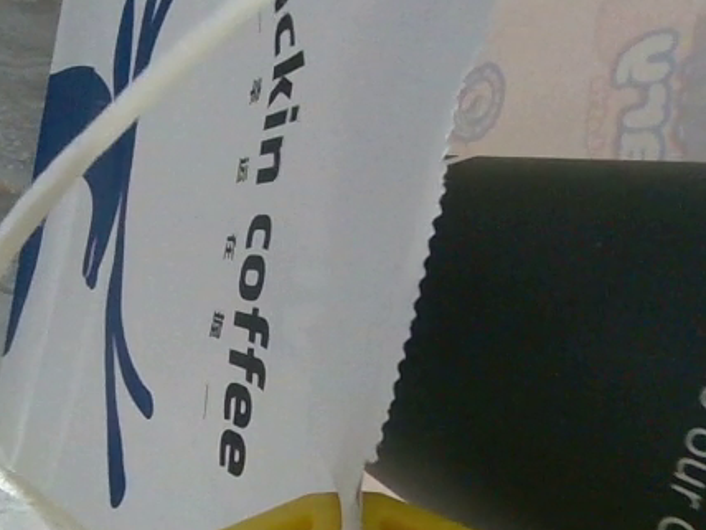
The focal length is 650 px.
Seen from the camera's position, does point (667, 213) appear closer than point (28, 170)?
Yes

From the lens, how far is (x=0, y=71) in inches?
13.52

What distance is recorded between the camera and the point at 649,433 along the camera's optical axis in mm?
76

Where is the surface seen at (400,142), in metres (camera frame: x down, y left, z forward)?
(-0.017, -0.007, 0.094)

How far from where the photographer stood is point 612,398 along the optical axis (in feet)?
0.27

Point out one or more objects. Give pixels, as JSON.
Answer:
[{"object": "white string handle", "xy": [28, 212]}]

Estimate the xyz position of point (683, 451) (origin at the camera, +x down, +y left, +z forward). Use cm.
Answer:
(2.1, -3.7, 7.3)

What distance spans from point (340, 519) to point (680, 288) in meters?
0.05

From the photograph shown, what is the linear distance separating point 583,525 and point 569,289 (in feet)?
0.10

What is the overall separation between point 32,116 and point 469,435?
0.33 m

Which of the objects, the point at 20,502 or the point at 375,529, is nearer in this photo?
the point at 375,529

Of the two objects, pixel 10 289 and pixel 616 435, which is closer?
pixel 616 435

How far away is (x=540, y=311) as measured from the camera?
0.09 meters

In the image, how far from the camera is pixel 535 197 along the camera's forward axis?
0.11 metres

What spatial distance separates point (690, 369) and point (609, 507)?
0.02 m

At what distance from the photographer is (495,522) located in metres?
0.09

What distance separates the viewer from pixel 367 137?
10.1 centimetres

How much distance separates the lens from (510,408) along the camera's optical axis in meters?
0.09
